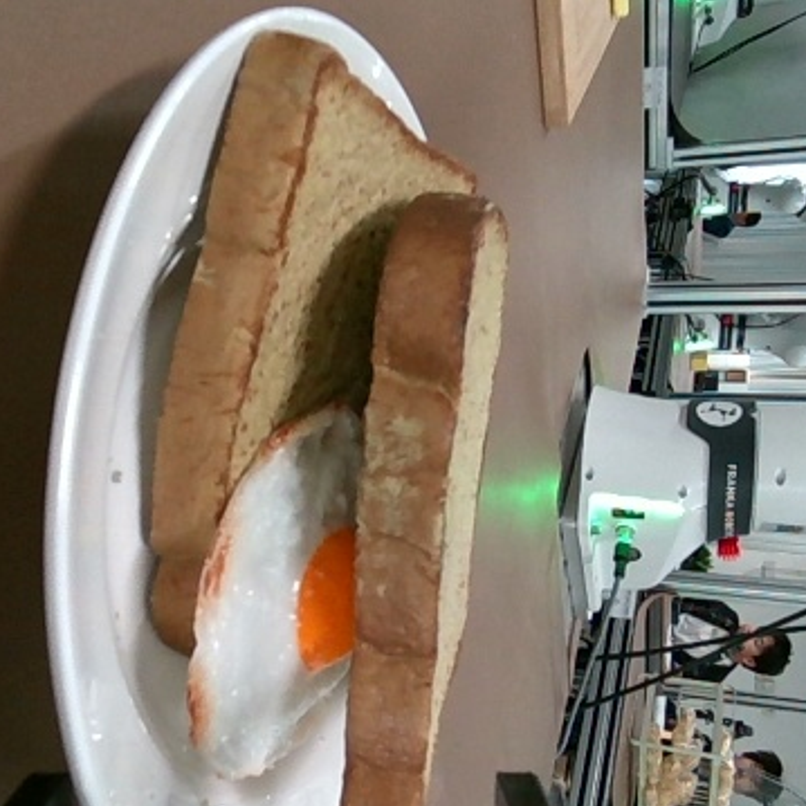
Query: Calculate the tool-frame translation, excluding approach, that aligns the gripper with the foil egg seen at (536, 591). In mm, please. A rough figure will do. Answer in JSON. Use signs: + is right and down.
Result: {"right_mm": null, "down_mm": null}
